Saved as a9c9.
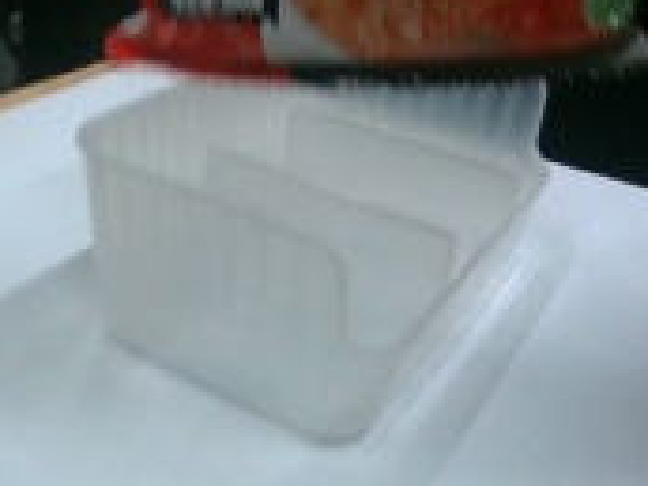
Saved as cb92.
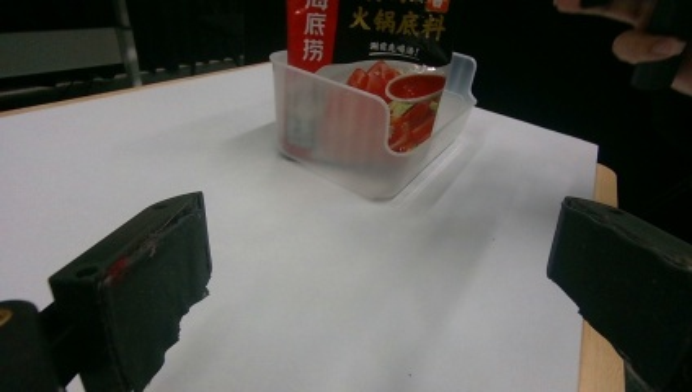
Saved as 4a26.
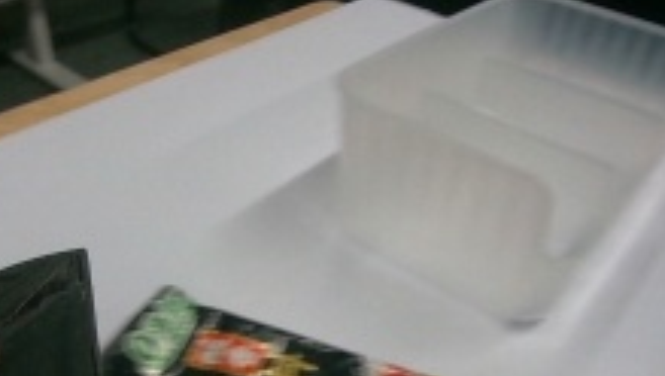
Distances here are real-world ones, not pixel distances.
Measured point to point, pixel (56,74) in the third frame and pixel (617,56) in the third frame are one thousand seven hundred thirty-one millimetres apart.
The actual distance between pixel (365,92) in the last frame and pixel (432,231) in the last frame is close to eighty-six millimetres.
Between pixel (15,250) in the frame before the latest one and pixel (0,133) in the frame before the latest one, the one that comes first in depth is pixel (15,250) in the frame before the latest one.
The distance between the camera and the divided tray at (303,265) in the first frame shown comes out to two hundred seventy-two millimetres.
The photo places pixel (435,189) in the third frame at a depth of three hundred thirteen millimetres.
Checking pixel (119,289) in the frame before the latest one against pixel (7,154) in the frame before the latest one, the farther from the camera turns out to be pixel (7,154) in the frame before the latest one.
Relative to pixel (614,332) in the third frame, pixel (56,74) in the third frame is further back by one thousand five hundred fifty-two millimetres.
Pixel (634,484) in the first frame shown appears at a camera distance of three hundred twenty-one millimetres.
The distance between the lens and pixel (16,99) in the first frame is six hundred twenty millimetres.
